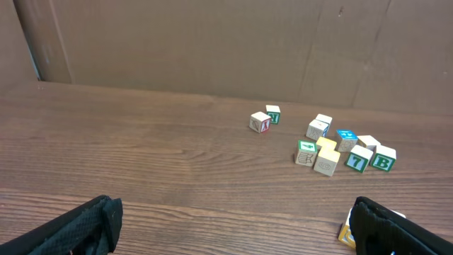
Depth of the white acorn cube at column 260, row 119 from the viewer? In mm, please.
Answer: That's 460 mm.
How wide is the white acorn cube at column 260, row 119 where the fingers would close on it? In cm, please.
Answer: I'd put it at 4 cm.
